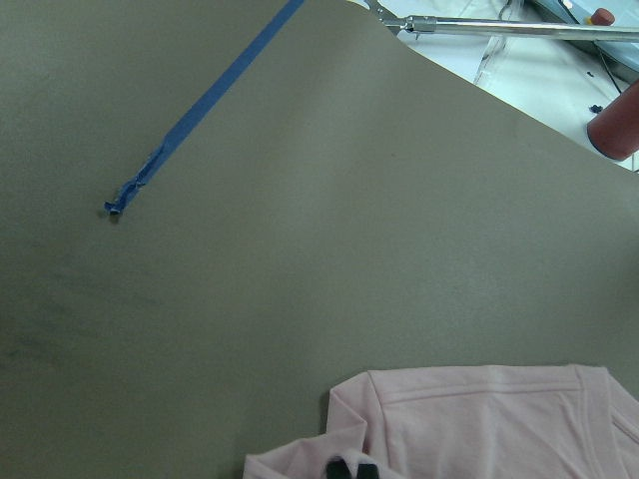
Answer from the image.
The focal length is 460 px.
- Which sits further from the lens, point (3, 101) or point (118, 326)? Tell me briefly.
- That would be point (3, 101).
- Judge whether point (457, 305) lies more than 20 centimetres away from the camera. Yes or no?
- yes
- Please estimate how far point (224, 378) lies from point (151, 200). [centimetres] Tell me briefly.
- About 10.1 centimetres, straight-line.
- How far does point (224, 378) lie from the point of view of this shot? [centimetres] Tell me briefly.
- 21.3 centimetres, roughly.
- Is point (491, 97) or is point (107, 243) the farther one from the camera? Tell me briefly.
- My answer is point (491, 97).
